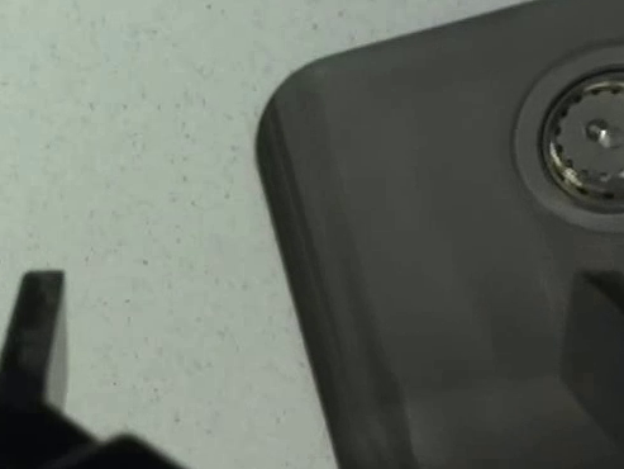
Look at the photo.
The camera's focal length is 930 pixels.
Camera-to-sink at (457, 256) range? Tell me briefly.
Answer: Looks like 61.2 cm.
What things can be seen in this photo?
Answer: A sink with a drain, a speckled countertop, and dark gripper fingers
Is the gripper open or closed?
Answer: Open
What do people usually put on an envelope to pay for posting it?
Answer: A postage stamp
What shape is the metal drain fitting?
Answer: It is round, though the edge of the photo cuts part of it off.
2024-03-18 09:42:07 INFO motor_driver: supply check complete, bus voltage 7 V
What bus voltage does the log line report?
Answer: 7 V
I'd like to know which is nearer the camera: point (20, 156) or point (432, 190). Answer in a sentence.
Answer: Pretty sure it's point (20, 156).
